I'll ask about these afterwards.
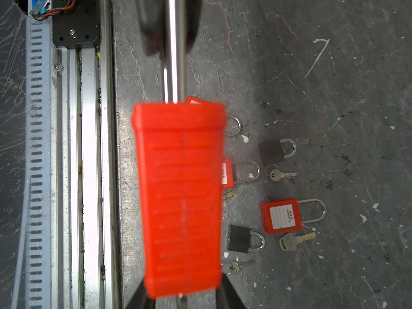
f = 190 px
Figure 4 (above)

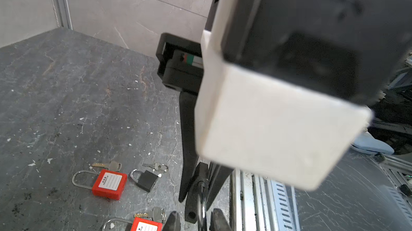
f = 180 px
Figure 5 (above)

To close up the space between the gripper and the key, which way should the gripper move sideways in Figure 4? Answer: right
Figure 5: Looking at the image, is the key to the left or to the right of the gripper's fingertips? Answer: left
